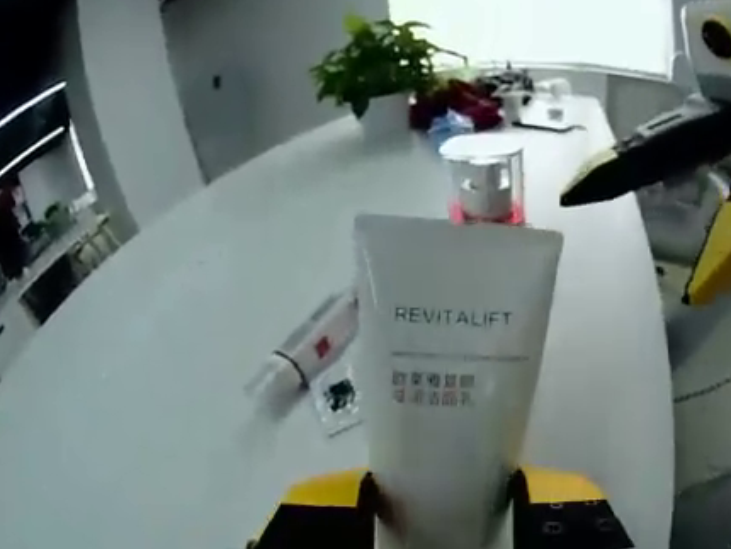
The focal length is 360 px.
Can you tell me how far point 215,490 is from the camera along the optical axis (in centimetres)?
21.8

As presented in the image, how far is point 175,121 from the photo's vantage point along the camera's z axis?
234.6cm

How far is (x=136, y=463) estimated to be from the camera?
25.3 centimetres

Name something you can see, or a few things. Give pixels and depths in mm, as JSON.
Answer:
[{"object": "potted plant", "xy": [383, 62], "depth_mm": 782}, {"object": "sachet", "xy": [342, 396], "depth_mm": 262}, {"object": "white Revitalift tube", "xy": [454, 393], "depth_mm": 86}, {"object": "small tube", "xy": [306, 345], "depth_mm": 287}, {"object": "white pump bottle", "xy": [485, 181], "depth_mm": 155}, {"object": "white table", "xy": [158, 410], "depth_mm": 303}]

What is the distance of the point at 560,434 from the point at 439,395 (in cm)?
16.2

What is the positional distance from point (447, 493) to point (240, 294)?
392mm

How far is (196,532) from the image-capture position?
0.19 meters

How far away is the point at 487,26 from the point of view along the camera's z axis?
5.525ft

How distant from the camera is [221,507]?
0.673 ft

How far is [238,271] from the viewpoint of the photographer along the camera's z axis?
1.606 feet

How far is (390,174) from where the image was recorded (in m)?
0.68

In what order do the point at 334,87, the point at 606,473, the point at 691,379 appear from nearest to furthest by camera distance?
the point at 606,473 → the point at 691,379 → the point at 334,87

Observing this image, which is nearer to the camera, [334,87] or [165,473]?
[165,473]

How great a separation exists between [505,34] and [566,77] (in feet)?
1.46

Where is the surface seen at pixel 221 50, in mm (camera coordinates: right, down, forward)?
(-1282, -1885, 2429)

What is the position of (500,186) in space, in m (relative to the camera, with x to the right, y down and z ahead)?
(0.061, -0.043, 0.156)

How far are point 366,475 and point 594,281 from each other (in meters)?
0.30

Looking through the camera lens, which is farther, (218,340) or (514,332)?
(218,340)
